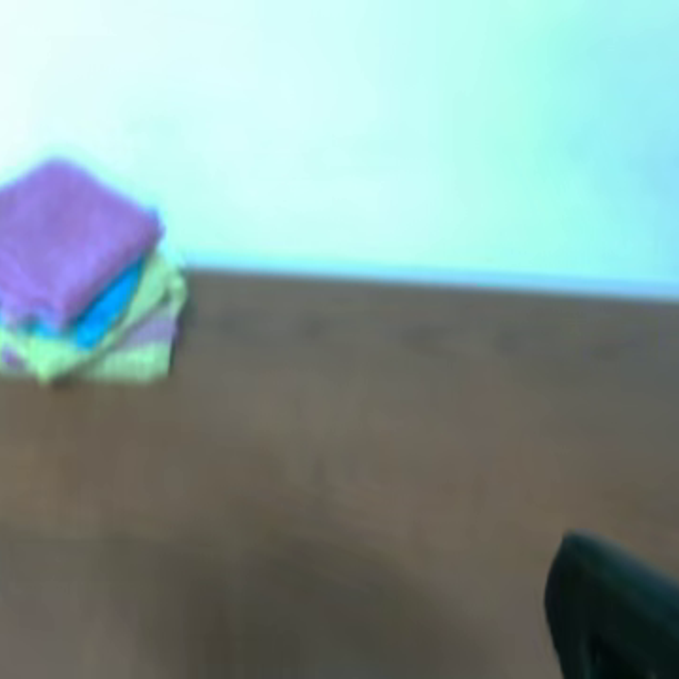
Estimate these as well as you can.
the blue cloth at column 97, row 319 sideways distance from gripper: 13.9 cm to the left
the blue cloth offset from fingertips along pointing direction: 39.3 cm
